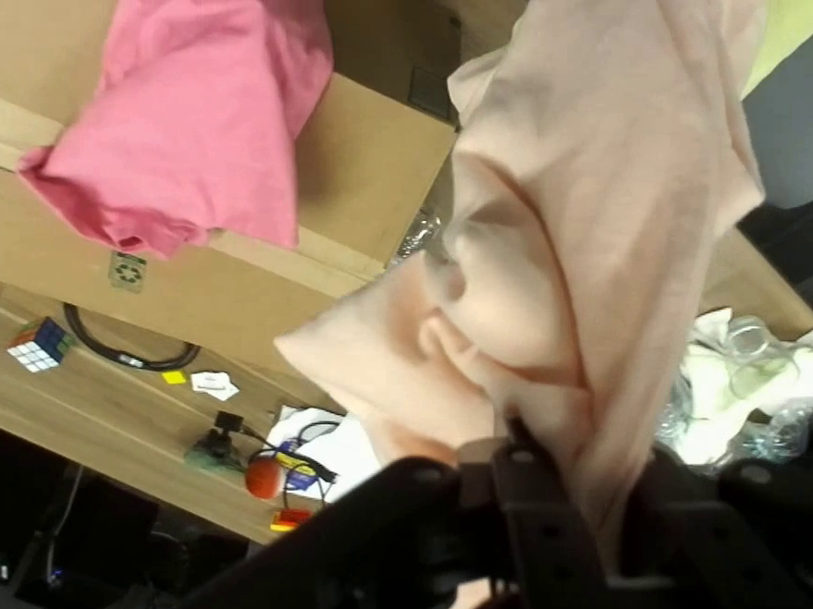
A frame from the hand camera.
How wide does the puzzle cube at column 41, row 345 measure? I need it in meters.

Best guess: 0.086 meters.

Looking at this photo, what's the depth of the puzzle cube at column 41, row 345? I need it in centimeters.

107.4 centimeters from the camera.

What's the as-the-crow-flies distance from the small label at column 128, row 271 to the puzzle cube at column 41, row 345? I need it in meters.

approx 0.510 meters

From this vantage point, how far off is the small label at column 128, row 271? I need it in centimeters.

It's about 67.7 centimeters away.

